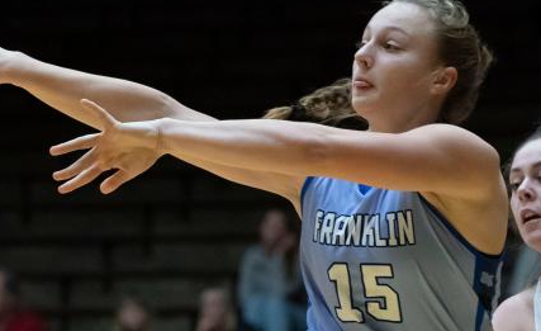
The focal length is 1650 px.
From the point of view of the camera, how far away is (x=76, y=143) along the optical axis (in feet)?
10.9

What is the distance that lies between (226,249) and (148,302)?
2.52 feet

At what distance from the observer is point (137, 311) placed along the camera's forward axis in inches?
387

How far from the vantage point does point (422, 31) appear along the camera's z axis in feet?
12.2

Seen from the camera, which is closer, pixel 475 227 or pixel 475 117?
pixel 475 227

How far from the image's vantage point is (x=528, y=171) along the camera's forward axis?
4135 mm

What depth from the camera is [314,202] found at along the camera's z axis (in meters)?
3.77

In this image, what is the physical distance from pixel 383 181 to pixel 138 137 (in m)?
0.51

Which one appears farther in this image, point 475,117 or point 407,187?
point 475,117

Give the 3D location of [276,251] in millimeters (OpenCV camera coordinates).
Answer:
(39, 528, 10103)

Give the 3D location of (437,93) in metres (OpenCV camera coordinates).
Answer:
(0.38, -0.16, 3.76)

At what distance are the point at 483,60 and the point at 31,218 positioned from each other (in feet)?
29.6

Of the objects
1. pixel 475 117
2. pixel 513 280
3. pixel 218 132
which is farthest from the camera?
pixel 475 117

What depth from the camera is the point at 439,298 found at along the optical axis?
3.60m

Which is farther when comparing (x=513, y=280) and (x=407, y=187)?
(x=513, y=280)

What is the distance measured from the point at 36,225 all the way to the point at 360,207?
913 centimetres

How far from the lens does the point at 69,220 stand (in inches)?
496

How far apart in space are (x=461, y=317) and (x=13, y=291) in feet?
23.0

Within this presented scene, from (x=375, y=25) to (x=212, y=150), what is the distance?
0.62 meters

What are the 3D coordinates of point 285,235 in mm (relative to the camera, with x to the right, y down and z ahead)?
(93, 426, 10084)

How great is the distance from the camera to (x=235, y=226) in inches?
480

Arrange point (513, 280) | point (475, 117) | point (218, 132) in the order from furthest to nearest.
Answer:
point (475, 117)
point (513, 280)
point (218, 132)

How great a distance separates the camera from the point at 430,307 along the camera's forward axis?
3.59m
